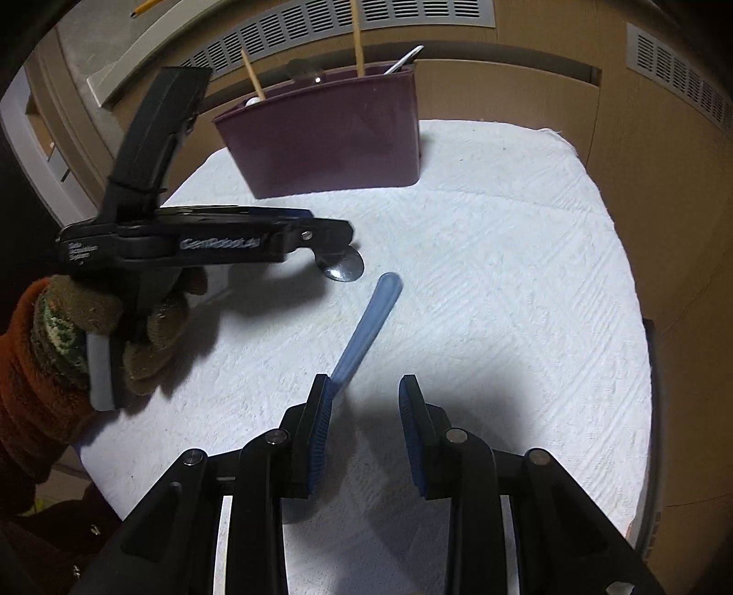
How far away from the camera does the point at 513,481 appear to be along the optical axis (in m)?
0.064

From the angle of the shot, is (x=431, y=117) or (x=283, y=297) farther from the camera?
(x=431, y=117)

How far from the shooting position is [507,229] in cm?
18.3

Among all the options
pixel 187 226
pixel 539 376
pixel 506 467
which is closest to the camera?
pixel 506 467

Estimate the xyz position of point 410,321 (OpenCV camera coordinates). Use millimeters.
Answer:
(26, 6, 159)

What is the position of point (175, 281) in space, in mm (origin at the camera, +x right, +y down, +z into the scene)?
(-106, -16, 132)

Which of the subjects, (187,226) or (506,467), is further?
(187,226)

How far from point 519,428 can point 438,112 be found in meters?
0.390

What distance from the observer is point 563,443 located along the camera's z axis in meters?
0.102

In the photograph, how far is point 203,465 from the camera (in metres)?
0.064

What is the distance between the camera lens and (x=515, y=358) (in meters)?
0.133

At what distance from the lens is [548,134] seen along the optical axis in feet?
0.852

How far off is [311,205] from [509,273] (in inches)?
7.02

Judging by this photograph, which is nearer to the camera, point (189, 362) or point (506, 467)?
point (506, 467)

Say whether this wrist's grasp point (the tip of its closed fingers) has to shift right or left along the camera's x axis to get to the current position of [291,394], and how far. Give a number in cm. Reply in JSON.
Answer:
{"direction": "left", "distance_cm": 4.2}

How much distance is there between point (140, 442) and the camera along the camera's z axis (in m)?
0.142

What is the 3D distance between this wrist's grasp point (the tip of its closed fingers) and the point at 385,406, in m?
0.016

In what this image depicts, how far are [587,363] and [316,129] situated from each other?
25.3cm

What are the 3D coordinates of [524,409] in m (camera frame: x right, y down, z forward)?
(0.080, 0.049, 0.118)

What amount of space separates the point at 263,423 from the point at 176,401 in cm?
7.7

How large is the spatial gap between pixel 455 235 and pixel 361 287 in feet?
0.254

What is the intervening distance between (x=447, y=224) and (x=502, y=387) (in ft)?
0.408

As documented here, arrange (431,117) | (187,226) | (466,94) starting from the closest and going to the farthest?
(187,226)
(466,94)
(431,117)

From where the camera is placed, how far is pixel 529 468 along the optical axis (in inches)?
2.42

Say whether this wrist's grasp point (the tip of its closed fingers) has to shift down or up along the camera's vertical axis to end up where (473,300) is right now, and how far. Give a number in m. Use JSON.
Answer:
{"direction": "up", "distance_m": 0.043}

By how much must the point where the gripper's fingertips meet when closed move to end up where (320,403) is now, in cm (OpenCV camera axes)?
(-1.8, -0.1, -2.7)

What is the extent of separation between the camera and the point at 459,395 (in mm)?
130
